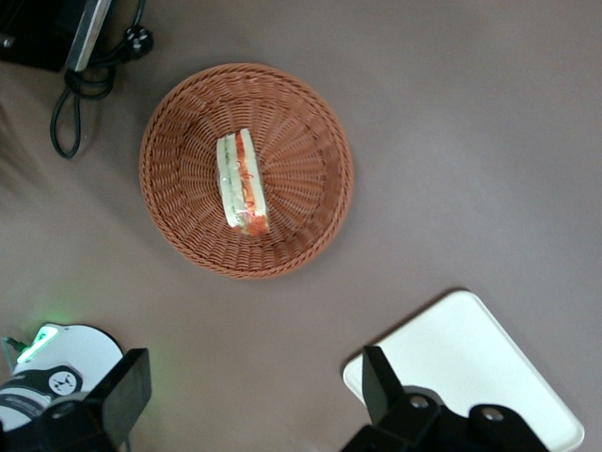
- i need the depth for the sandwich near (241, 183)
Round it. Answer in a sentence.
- The distance between the lens and the sandwich near (241, 183) is 46 cm.
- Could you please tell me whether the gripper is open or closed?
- Open
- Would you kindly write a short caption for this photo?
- A wrapped sandwich rests in a round wicker basket on a grey surface, seen from above a robot gripper.
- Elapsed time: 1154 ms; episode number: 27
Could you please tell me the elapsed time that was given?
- 1154 ms
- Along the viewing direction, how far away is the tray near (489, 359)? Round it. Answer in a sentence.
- The photo places the tray near (489, 359) at a depth of 61 cm.
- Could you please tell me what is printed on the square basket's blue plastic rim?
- The basket is actually round and made of brown wicker, with no blue plastic rim.
